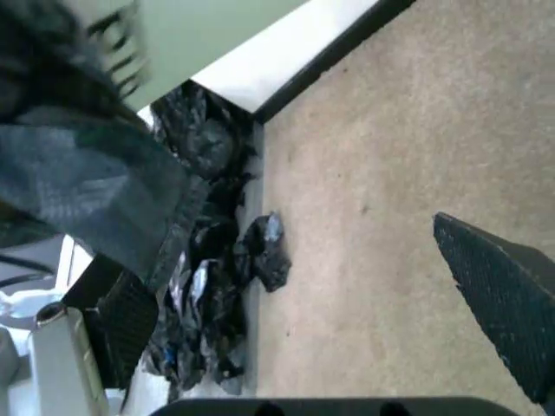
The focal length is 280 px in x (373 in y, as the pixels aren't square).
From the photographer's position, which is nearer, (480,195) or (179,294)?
(480,195)

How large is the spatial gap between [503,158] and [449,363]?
0.247 metres

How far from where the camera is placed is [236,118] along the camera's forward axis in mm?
919

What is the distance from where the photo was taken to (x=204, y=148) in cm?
88.2

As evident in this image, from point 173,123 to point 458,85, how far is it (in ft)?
2.422

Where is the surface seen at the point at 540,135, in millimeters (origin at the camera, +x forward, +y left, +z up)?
(386, -370, 76)

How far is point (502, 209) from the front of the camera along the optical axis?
0.407 m

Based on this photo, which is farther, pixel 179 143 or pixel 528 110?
pixel 179 143

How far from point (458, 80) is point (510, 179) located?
15.7 centimetres

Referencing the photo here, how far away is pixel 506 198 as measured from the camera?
40.6 centimetres

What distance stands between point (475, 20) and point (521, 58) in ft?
0.313

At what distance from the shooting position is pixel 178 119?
868 millimetres

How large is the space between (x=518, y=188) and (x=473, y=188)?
0.182 ft

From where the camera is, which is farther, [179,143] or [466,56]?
[179,143]

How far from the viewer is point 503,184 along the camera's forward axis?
41.1 cm

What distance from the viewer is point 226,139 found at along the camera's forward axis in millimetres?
900

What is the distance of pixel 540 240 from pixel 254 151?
73.4cm

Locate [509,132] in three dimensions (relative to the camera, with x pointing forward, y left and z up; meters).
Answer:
(0.414, -0.351, 0.085)

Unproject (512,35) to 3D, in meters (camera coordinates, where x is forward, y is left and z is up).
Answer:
(0.429, -0.367, 0.200)

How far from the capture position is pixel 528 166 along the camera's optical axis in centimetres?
39.1

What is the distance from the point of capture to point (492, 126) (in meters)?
0.433
